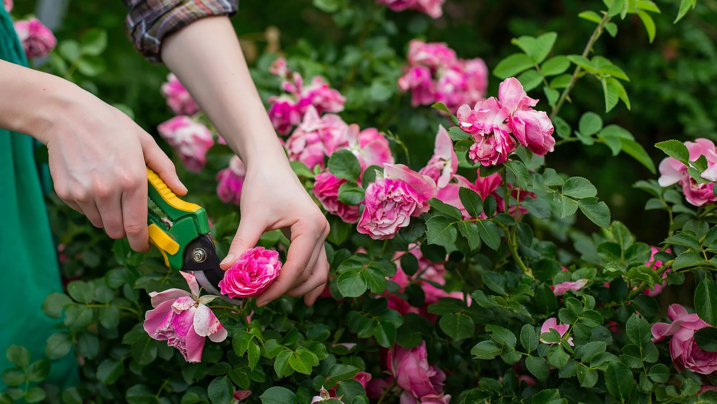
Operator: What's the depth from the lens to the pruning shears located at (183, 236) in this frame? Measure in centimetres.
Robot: Estimated at 71.4 cm.
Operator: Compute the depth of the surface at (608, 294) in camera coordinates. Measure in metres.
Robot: Somewhere near 0.777 m.
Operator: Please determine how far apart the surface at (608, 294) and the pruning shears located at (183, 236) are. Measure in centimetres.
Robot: Approximately 42.6 cm.
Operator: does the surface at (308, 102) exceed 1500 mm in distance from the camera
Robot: No
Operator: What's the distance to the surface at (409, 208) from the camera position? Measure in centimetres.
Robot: Its depth is about 73.9 cm.
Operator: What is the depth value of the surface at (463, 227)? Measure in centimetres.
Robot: That's 71.6 cm.
